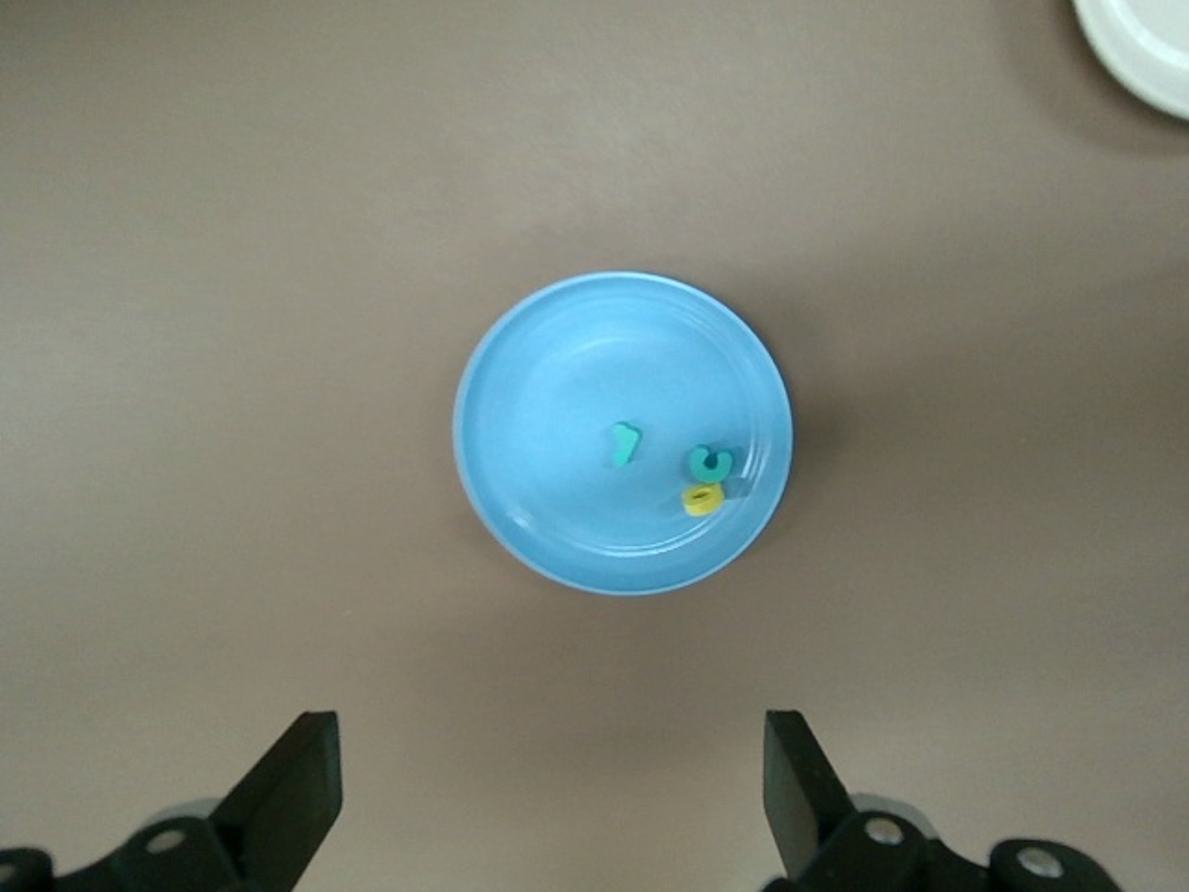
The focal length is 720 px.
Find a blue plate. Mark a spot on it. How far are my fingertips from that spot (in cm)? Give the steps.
Where the fingertips would meet: at (555, 726), depth ≈ 16.4 cm
Blue plate: at (601, 352), depth ≈ 42.7 cm
Ahead = object depth - fingertip depth = 42.7 - 16.4 = 26.3 cm
Right of the fingertips ≈ 1.1 cm
Down from the fingertips ≈ -12.3 cm
Distance = sqrt(ahead^2 + right^2 + down^2) = sqrt(26.3^2 + 1.1^2 + (-12.3)^2) = 29.1 cm
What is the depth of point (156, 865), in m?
0.10
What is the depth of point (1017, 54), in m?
0.37
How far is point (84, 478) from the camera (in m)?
0.49
